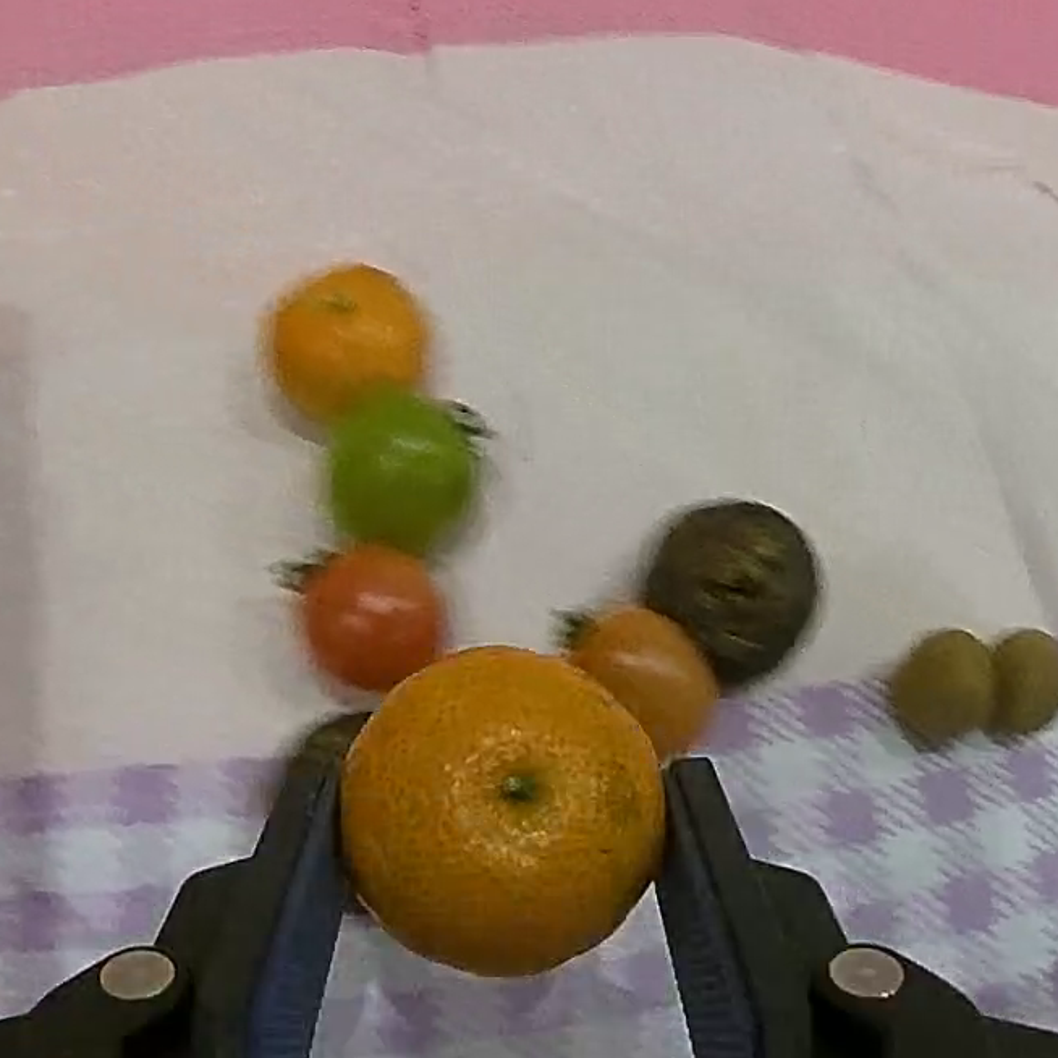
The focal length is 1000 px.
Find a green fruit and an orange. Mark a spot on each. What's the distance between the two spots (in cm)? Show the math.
Green fruit: pixel (406, 463), depth ≈ 21.1 cm
Orange: pixel (495, 791), depth ≈ 10.3 cm
Gap in the image plane ≈ 4.6 cm
Depth gap = 21.1 − 10.3 = 10.8 cm
Distance = √(gap in the image plane² + depth gap²) = √(4.6² + 10.8²) = 11.7 cm
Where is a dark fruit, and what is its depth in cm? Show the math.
Pixel: (730, 573)
Edge pixels: (678, 518), (796, 646)
Size in the image = √((796 − 678)² + (646 − 518)²) = 174 px
True size ≈ 3.9 cm
Distance = focal length × true size ÷ size in the image = 1000 × 3.9 ÷ 174 = 22.4 cm
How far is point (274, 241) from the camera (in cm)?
28.1
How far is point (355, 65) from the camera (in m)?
0.326
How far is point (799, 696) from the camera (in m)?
0.226
